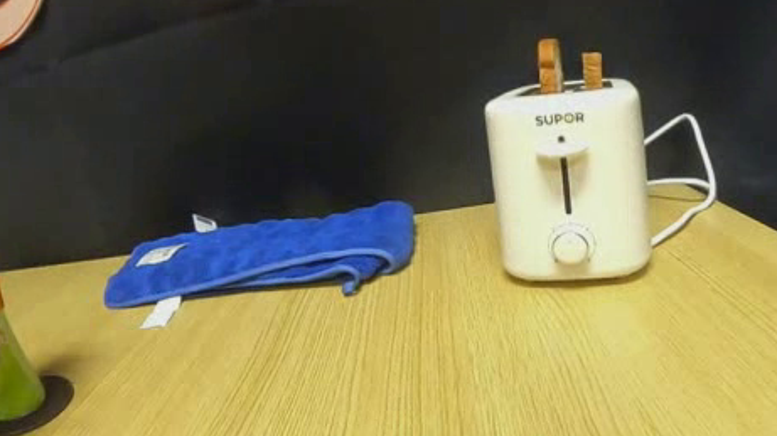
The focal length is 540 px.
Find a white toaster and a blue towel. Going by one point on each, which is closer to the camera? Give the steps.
White toaster: pixel (568, 135), depth ≈ 38.8 cm
Blue towel: pixel (351, 248), depth ≈ 52.5 cm
Depths: 38.8 < 52.5
Answer: white toaster
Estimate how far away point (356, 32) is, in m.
0.582
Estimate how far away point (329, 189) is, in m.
0.667
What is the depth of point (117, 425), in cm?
27.5
